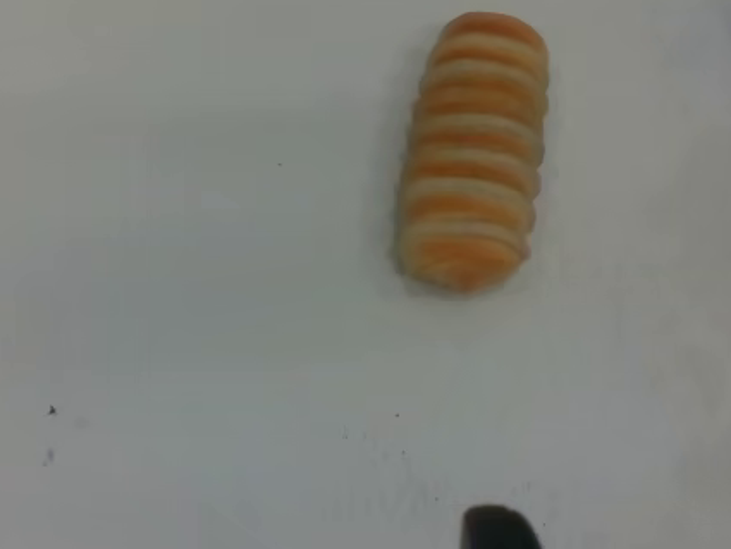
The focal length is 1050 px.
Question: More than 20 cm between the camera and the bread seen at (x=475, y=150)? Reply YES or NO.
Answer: YES

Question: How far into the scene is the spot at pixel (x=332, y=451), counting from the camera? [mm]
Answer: ~463 mm

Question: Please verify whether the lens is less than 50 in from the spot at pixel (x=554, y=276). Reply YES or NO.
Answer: YES

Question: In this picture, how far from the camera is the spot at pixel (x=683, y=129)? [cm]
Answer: ~55.0 cm

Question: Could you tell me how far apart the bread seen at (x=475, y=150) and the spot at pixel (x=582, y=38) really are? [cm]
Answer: ~12.2 cm

